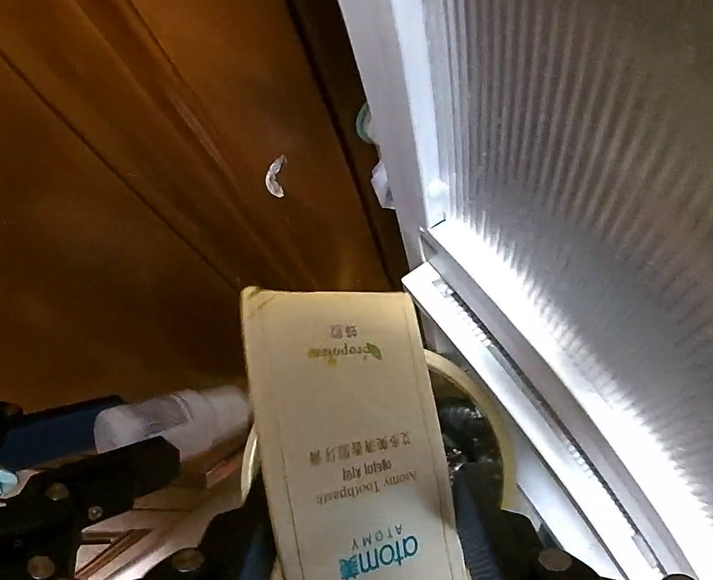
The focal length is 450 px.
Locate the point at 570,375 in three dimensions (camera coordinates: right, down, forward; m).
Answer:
(0.089, 0.034, 0.169)

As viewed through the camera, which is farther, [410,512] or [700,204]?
[410,512]

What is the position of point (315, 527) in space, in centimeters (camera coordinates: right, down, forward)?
(-1.0, 5.5, 9.3)

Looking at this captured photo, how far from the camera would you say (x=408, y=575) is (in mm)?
95

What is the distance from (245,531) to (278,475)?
1.6 cm

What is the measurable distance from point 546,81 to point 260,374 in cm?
10.6

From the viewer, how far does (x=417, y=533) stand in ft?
0.333

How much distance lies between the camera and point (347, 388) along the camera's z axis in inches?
4.50

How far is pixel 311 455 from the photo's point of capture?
102 mm

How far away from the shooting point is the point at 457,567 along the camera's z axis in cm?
10.2

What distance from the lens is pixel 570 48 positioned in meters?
0.086

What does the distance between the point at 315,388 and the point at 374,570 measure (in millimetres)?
49

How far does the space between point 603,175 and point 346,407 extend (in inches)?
3.71

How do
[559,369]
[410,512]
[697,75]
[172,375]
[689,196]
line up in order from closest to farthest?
[697,75] → [689,196] → [410,512] → [559,369] → [172,375]

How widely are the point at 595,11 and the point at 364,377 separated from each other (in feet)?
0.352

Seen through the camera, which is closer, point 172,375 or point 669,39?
point 669,39

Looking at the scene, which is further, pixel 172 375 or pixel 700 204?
pixel 172 375

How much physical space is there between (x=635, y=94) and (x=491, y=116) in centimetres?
5.1

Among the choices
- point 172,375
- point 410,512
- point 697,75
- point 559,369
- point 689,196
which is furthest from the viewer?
point 172,375

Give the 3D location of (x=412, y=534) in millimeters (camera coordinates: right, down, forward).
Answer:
(14, 62, 101)

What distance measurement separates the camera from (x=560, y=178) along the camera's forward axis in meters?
0.123

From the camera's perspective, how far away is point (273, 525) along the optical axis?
0.091 metres

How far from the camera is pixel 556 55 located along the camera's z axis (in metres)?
0.091
